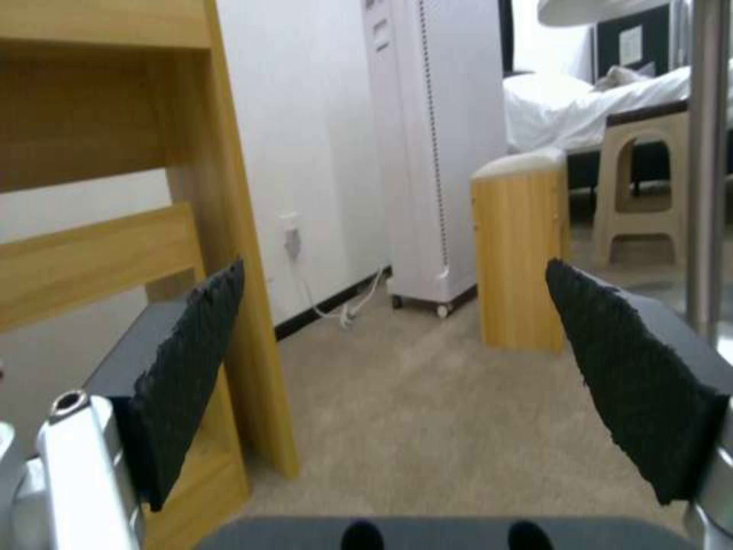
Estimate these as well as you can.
Q1. depth of the spot at pixel [617, 212]
(Unit: m)
A1. 1.61 meters

Q2. Which is further off, the spot at pixel [387, 117] or the spot at pixel [520, 441]?
A2. The spot at pixel [387, 117]

Q3. Depth check: is the spot at pixel [650, 146] in front of the spot at pixel [595, 134] from the camera's point of view?
A3. Yes

Q4. Find the depth of the spot at pixel [495, 95]. (Unit: m)
A4. 1.56 meters

Q5. Could you work out the distance between the spot at pixel [387, 117] and the spot at pixel [650, 146]? (Unit: m)
A5. 1.15 meters

Q6. Checking: how far is the spot at pixel [381, 106] from my camera right now? (Unit: m)
A6. 1.44 meters

